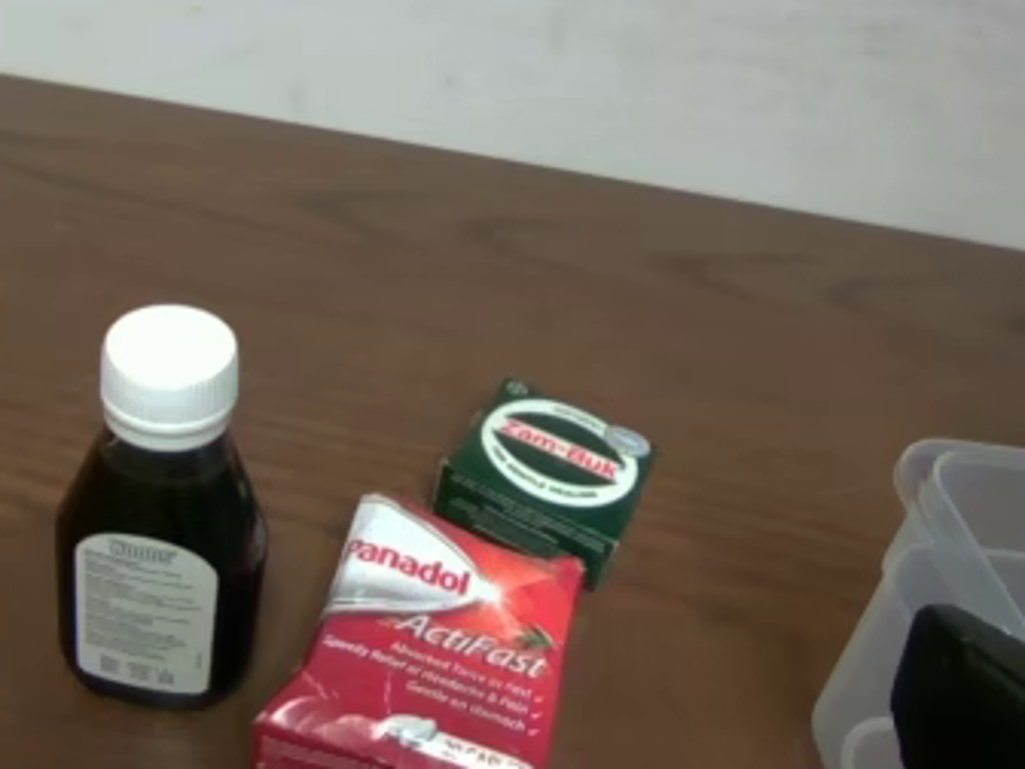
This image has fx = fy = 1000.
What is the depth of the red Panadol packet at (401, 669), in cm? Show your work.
Physical size ≈ 6.3 cm
Opposite edges: (312, 645), (556, 712)
Size in the image = √((556 − 312)² + (712 − 645)²) = 253 px
Distance from the camera = focal length × physical size ÷ size in the image = 1000 × 6.3 ÷ 253 = 24.9 cm
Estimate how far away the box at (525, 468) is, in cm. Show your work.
Physical size ≈ 6.0 cm
Opposite edges: (464, 439), (629, 518)
Size in the image = √((629 − 464)² + (518 − 439)²) = 183 px
Distance from the camera = focal length × physical size ÷ size in the image = 1000 × 6.0 ÷ 183 = 32.8 cm
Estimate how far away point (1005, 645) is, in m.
0.081
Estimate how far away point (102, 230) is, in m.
0.471
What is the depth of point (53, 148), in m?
0.532
